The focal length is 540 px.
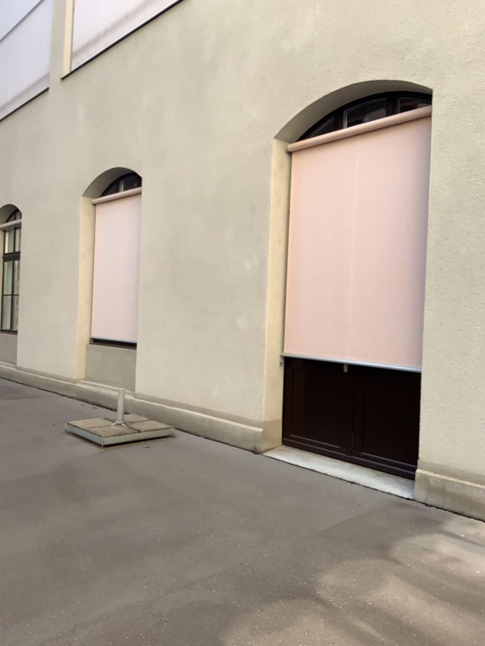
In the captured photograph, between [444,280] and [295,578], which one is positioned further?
[444,280]

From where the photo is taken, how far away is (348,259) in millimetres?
4945

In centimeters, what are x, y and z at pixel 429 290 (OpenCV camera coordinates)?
(140, -23, 409)

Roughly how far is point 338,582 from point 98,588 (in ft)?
3.98

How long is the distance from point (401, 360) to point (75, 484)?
278 cm

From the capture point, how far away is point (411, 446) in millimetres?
4824

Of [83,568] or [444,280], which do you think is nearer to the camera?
[83,568]

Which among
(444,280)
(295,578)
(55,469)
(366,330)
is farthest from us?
(366,330)

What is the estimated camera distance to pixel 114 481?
4254 millimetres

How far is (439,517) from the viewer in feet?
12.4

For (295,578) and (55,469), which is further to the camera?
(55,469)

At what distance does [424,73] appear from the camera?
4.20 m

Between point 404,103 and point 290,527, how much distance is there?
356 centimetres

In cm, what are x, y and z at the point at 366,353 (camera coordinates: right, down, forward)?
(107, 28, 475)

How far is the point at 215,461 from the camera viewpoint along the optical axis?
4.94 metres

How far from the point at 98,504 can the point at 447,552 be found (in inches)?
90.2

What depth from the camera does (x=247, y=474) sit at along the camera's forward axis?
4.61 meters

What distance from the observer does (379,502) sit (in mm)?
4059

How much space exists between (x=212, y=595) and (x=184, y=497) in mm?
1360

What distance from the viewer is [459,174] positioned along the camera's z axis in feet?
13.0

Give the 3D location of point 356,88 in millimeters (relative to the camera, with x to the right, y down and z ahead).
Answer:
(972, -2012, 4684)

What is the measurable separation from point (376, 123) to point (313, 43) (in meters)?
1.00

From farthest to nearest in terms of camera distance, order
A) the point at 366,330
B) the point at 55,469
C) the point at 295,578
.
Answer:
1. the point at 366,330
2. the point at 55,469
3. the point at 295,578
